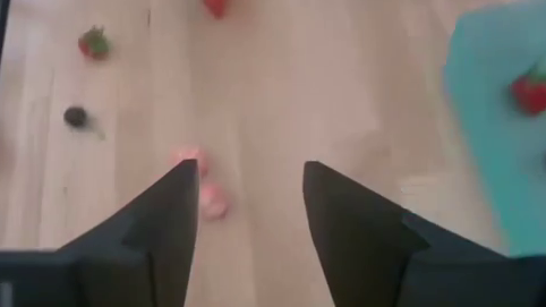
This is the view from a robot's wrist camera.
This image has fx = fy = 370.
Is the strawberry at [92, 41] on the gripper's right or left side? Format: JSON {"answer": "left"}
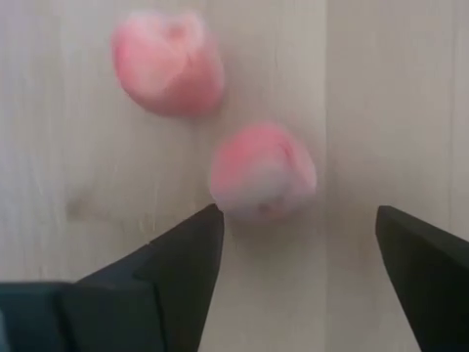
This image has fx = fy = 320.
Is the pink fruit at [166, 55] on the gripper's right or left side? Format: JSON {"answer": "left"}
